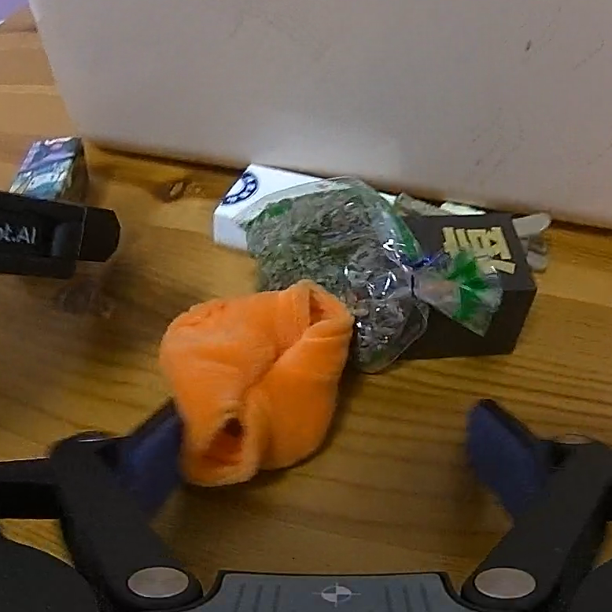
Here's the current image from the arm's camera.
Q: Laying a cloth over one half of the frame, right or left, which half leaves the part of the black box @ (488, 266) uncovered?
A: left
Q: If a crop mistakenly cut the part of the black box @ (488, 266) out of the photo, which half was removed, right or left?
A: right
